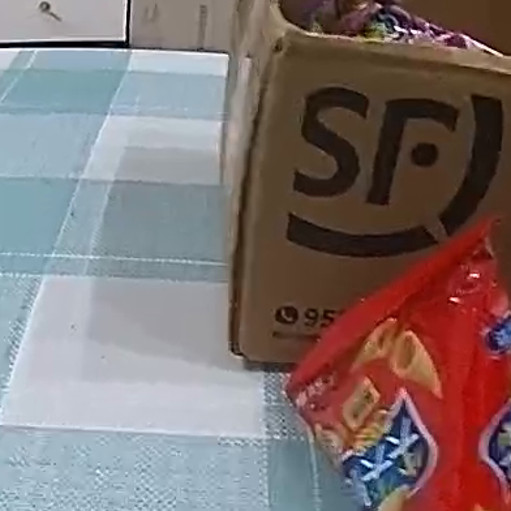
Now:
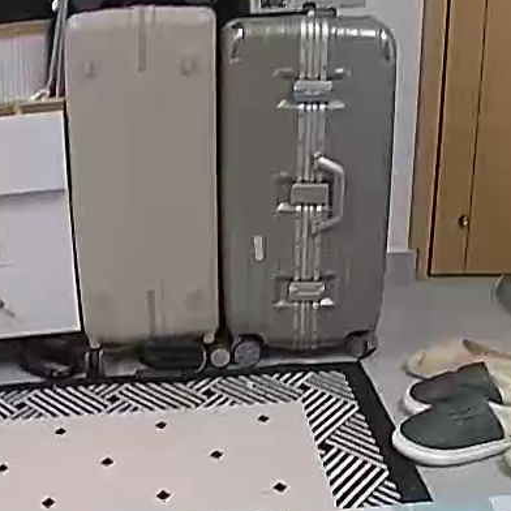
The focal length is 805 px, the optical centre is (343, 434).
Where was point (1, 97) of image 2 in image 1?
out of view
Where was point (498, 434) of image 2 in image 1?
out of view
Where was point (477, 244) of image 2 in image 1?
out of view
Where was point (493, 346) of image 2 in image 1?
out of view
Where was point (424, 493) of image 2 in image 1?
hidden
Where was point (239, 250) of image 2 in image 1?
out of view
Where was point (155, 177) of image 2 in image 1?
out of view
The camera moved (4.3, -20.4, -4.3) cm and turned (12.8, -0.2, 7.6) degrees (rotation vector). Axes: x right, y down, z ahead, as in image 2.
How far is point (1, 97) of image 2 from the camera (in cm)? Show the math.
Match in image 1: out of view, so can't triangulate
Depth ≈ 158.7 cm
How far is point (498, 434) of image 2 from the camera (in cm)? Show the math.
Match in image 1: out of view, so can't triangulate
Depth ≈ 174.4 cm
